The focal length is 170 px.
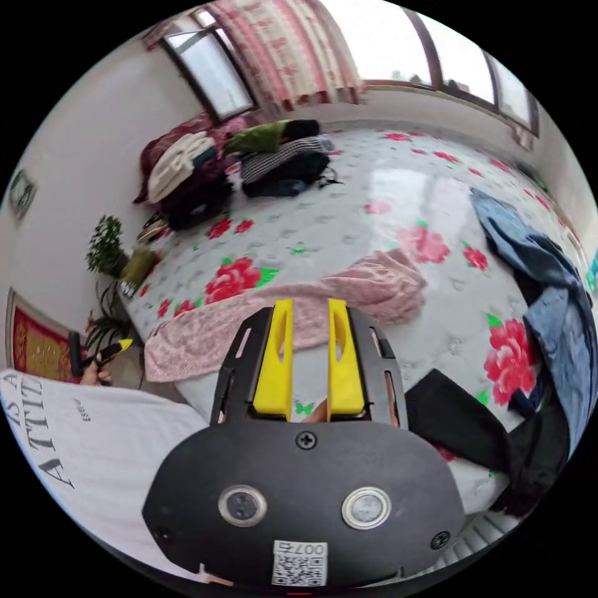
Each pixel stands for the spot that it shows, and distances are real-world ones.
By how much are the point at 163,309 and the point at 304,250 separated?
2.246ft

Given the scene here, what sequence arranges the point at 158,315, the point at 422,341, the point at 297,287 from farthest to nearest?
the point at 158,315 > the point at 297,287 > the point at 422,341

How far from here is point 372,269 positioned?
376 mm

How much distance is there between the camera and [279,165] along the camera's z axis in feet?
2.19

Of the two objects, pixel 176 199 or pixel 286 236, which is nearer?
pixel 286 236

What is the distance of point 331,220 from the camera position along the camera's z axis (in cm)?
57.0

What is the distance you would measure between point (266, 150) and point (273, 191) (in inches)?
8.22

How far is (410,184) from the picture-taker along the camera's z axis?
555mm

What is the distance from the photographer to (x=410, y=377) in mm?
306

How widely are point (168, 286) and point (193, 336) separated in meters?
0.41

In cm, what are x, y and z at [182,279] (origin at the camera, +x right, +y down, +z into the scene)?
(-54.6, -11.6, 70.7)

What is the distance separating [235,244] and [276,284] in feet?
1.07

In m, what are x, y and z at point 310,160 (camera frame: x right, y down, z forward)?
(0.051, -0.660, 0.644)

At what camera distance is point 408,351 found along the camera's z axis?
1.082ft

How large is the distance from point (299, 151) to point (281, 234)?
0.43 meters

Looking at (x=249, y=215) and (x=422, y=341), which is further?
(x=249, y=215)

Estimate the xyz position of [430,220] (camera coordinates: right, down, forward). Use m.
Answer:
(0.446, -0.286, 0.456)

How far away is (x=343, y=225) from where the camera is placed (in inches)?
21.42

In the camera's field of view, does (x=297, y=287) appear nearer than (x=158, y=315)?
Yes

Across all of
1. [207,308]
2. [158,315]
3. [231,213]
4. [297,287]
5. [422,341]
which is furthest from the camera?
[231,213]

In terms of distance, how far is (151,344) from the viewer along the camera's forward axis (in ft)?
1.86

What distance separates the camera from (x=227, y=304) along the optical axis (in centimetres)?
51.3

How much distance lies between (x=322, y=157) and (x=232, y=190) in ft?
2.02
